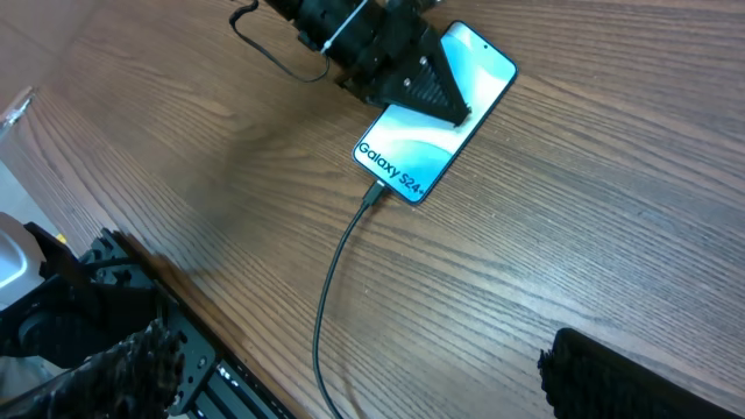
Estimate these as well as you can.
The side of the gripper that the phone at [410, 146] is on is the right.
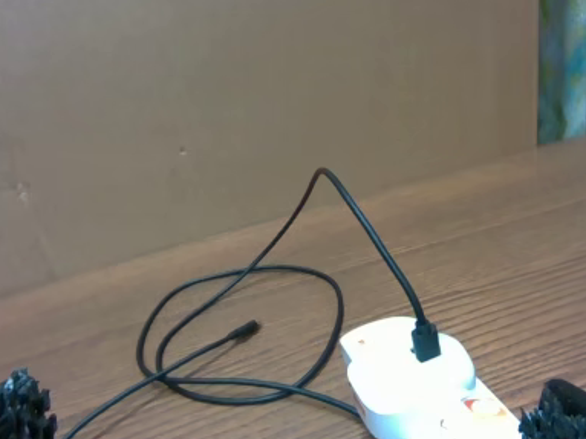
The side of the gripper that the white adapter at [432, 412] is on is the right.
